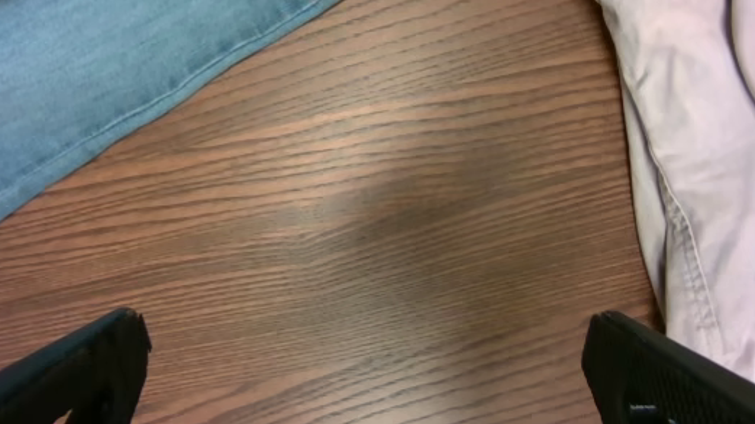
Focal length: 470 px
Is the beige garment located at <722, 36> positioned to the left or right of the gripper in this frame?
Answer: right
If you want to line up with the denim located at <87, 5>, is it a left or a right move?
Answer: left
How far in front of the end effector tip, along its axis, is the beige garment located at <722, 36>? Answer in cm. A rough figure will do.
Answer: 18
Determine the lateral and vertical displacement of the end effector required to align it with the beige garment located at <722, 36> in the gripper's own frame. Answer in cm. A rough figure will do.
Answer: 19 right, 3 up
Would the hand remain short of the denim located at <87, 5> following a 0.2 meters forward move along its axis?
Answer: yes
